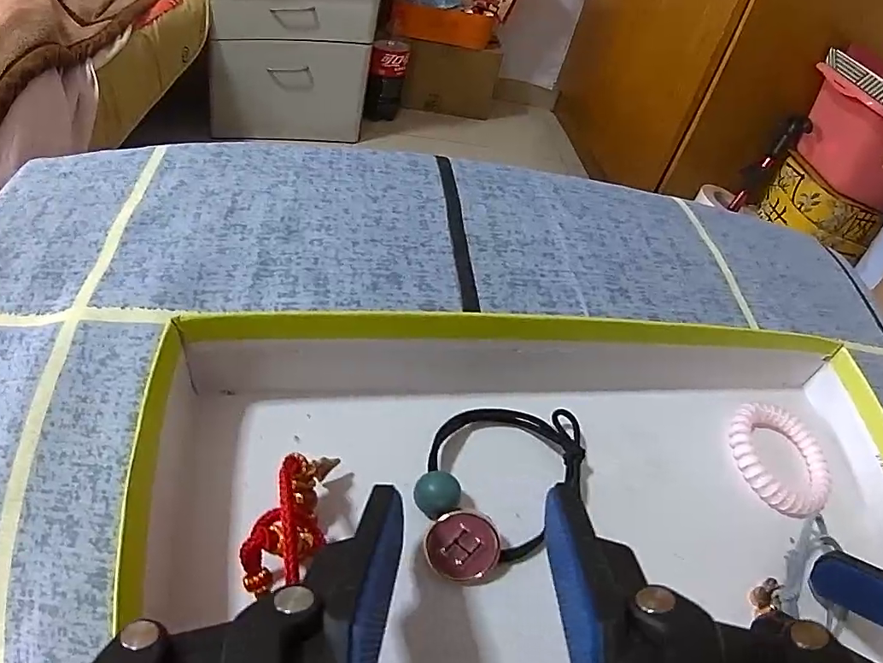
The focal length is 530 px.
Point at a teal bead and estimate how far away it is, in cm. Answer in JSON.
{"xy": [438, 491], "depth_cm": 14.1}
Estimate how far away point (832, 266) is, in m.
0.326
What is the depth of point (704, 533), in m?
0.162
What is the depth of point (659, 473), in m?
0.174
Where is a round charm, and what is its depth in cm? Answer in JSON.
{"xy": [462, 545], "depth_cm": 13.4}
